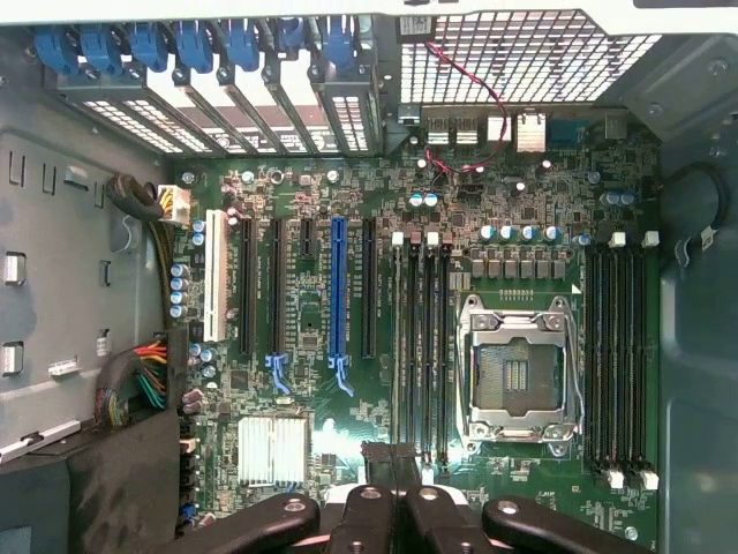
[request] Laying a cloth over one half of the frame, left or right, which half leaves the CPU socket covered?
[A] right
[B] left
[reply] A
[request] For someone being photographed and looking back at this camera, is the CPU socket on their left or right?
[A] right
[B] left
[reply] B
